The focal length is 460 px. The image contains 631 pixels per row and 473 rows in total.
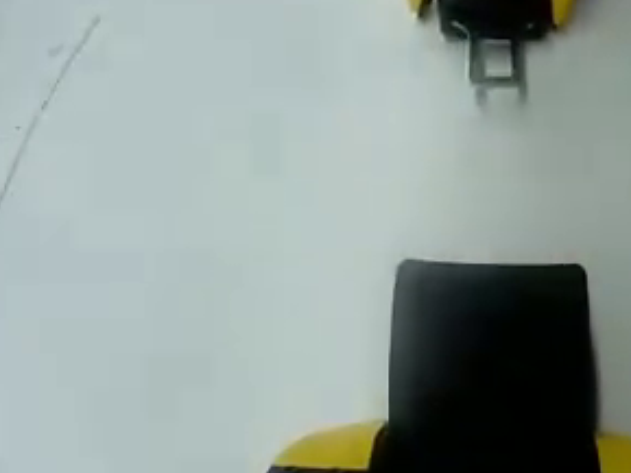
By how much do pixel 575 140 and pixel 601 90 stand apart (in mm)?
32

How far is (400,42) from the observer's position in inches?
7.95

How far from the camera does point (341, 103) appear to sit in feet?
0.631

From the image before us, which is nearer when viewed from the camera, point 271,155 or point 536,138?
point 536,138

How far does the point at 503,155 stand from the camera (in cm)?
15.9

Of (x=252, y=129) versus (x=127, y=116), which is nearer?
(x=252, y=129)

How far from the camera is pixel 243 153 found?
19.5 centimetres

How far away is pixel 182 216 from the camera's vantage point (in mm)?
189

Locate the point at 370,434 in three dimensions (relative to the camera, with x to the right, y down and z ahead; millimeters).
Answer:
(10, 47, 103)

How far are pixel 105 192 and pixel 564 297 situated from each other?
20.3cm

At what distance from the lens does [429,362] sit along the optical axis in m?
0.104

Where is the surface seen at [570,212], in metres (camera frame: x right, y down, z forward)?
(0.086, -0.008, 0.141)

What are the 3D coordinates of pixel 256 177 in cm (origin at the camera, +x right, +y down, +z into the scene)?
(-2.4, -2.3, 18.7)

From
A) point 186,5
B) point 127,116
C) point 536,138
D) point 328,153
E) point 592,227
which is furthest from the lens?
point 186,5

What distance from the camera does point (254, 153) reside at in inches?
7.60

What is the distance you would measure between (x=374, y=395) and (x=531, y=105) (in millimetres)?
126

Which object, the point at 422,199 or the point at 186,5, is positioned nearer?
the point at 422,199

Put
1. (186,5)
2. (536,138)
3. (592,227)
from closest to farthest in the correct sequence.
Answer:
(592,227) < (536,138) < (186,5)

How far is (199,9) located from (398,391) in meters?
0.260

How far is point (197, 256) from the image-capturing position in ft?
0.584

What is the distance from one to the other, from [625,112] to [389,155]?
9.9 cm

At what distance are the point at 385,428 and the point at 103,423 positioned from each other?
11.8 centimetres

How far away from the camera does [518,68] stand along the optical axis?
0.176m
